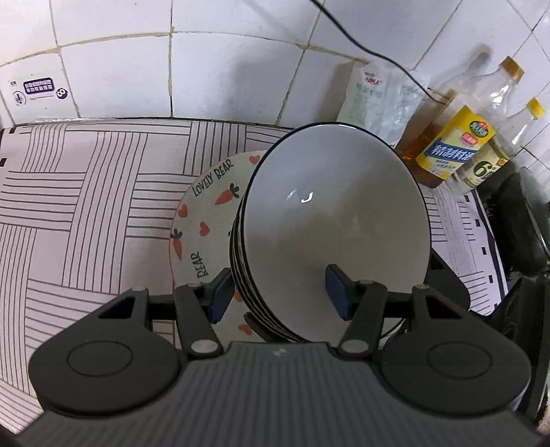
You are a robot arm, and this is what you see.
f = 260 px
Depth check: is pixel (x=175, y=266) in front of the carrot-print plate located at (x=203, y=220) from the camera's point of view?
yes
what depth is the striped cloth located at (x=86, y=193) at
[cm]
23.6
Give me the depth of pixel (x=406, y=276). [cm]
14.3
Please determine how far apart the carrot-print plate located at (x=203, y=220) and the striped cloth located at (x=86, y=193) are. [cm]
15.8
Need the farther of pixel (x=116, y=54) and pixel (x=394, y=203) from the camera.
pixel (x=116, y=54)
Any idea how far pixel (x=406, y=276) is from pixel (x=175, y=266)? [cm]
16.4
